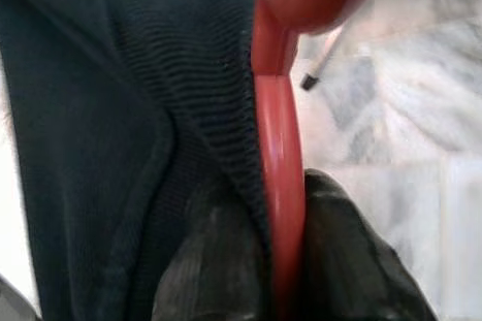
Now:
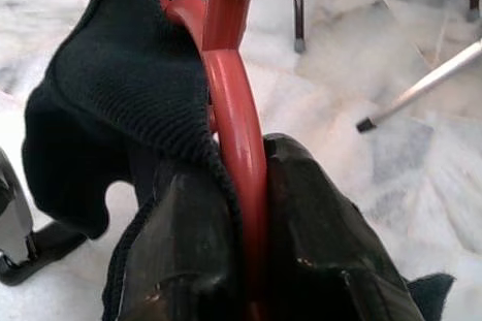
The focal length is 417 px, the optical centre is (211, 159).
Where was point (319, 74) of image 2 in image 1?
hidden
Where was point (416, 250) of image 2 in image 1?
[405, 173]
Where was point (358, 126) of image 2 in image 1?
[303, 86]
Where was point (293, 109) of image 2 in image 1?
hidden
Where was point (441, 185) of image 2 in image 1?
[400, 104]
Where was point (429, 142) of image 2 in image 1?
[373, 71]
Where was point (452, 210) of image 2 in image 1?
[421, 121]
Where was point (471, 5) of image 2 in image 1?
out of view
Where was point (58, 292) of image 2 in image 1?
out of view
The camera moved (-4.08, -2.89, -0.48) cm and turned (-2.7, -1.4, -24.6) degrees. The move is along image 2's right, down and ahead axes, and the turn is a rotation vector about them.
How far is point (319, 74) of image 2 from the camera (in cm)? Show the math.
In image 1: hidden, so can't triangulate
Depth ≈ 97.1 cm
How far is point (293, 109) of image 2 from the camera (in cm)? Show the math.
In image 1: hidden, so can't triangulate
Depth ≈ 93.4 cm
